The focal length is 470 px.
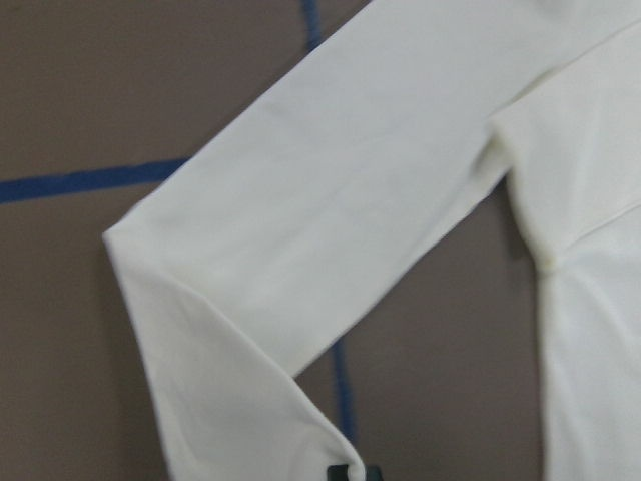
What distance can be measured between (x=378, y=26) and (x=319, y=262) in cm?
15.4

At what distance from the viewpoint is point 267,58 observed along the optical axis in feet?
0.936

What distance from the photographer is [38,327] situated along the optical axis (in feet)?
0.796

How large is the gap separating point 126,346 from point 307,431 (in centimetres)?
11.1

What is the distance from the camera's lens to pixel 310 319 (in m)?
0.277

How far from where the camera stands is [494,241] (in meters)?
0.328

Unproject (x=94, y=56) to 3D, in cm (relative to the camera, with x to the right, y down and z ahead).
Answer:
(-12.1, -10.0, 24.9)

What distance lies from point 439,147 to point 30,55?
23.7 cm

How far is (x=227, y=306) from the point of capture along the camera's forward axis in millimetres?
257

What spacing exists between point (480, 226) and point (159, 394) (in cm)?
22.9

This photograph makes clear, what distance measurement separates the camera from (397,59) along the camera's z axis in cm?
29.8

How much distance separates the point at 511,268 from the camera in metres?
0.335

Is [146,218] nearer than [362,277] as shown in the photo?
Yes

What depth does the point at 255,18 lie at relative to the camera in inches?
11.12

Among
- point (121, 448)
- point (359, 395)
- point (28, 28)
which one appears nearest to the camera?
point (28, 28)

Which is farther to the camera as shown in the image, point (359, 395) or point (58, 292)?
point (359, 395)

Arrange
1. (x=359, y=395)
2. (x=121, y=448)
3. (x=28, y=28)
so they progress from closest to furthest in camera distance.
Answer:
(x=28, y=28), (x=121, y=448), (x=359, y=395)

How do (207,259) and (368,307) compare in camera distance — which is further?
(368,307)

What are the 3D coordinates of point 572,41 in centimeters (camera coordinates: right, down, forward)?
(18.3, -14.6, 33.7)

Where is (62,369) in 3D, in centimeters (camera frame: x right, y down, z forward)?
(-13.7, 6.7, 24.7)

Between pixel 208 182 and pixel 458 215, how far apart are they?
163mm

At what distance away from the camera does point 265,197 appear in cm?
27.0

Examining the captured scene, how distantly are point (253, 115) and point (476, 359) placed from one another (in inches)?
8.69
